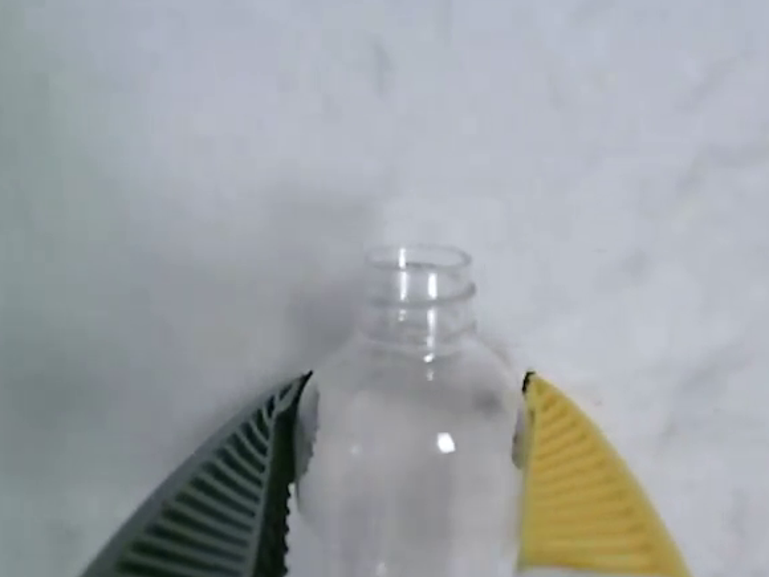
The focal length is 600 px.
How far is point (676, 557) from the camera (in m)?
0.096
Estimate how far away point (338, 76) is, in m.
0.119
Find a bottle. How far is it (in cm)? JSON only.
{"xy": [409, 483], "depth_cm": 12.6}
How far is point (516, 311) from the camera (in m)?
0.125
